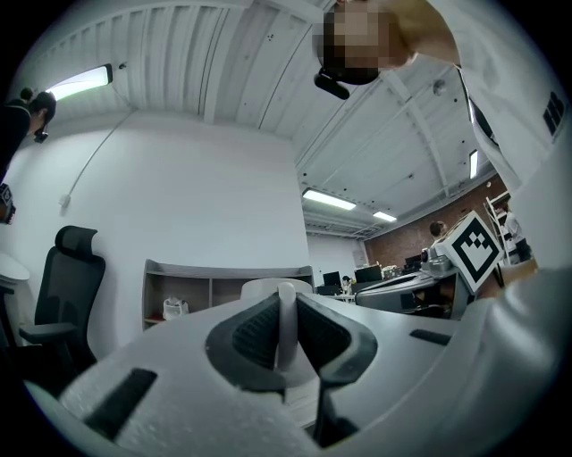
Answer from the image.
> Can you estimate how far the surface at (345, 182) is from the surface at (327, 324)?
Close to 283.3 centimetres.
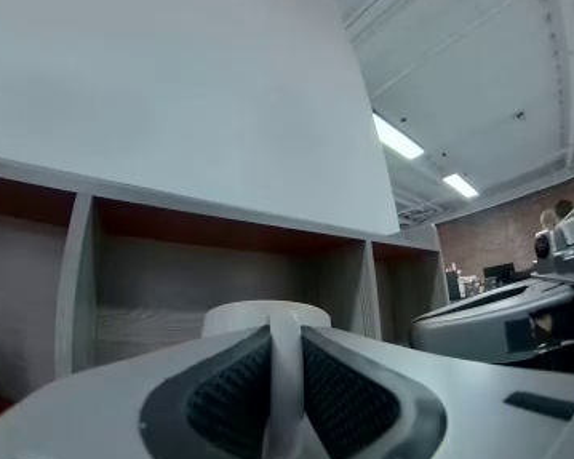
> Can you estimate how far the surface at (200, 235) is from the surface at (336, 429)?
Close to 22.7 centimetres.
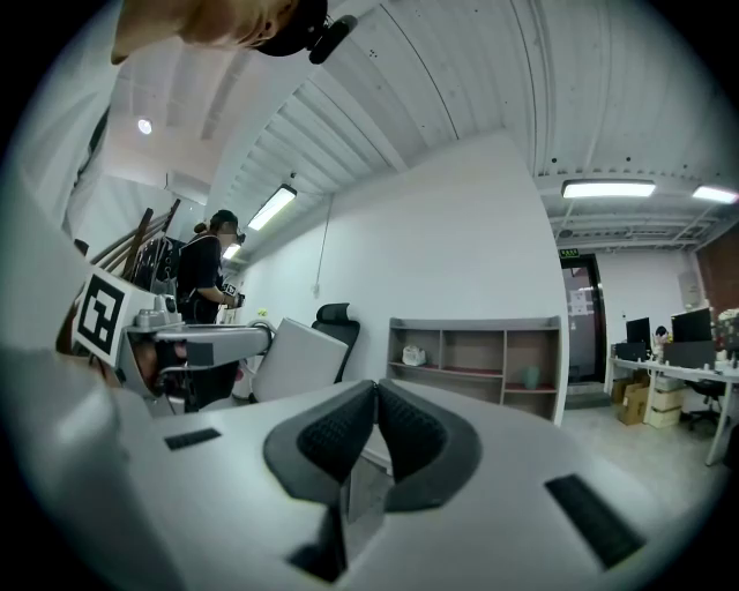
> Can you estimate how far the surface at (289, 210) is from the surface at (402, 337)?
Close to 249.7 centimetres.
